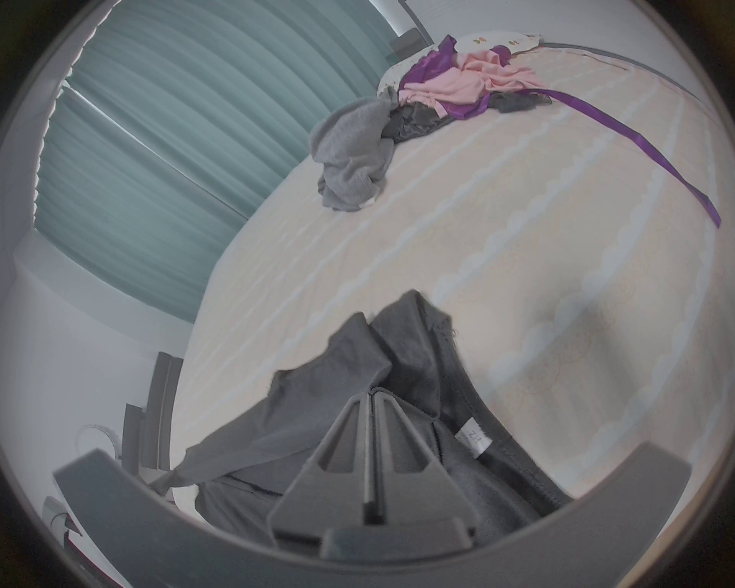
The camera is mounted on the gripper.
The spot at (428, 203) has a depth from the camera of 0.206 metres.
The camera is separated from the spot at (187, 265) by 1.458 metres.
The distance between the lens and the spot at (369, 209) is 0.269 metres.
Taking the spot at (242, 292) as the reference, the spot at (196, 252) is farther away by 0.947 metres.
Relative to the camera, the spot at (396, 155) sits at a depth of 0.307 metres.
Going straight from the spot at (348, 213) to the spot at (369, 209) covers 0.046 metres.
